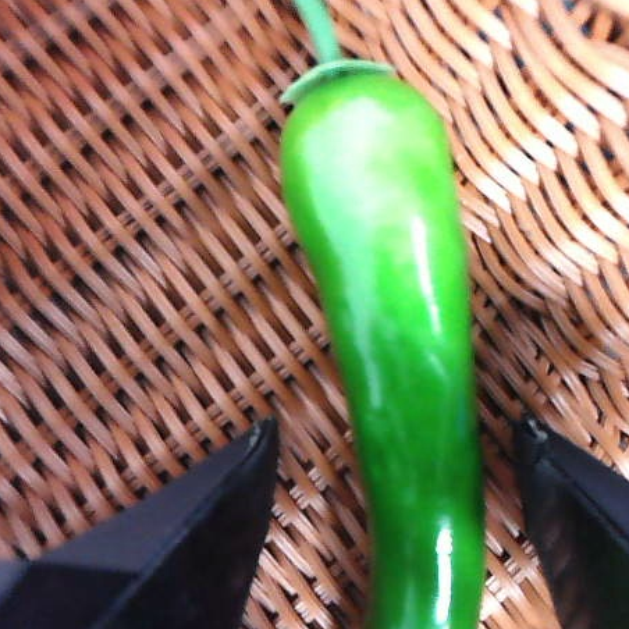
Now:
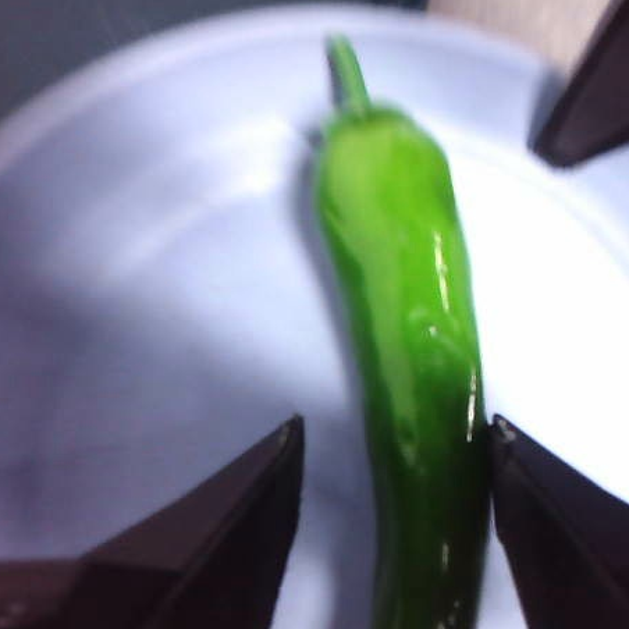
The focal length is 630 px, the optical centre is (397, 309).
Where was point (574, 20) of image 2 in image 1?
out of view
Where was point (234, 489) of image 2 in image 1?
on the gripper
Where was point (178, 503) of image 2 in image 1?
on the gripper
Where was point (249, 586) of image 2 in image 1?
on the gripper
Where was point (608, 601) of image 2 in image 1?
on the gripper
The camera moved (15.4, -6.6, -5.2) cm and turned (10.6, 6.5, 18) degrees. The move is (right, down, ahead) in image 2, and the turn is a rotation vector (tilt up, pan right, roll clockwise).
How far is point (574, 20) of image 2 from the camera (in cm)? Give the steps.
Match in image 1: out of view, so can't triangulate
Depth by eye ≈ 29.2 cm
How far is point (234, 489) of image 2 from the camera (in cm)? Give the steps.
Match in image 1: it moves with the camera, so can't triangulate
Depth by eye ≈ 9.8 cm
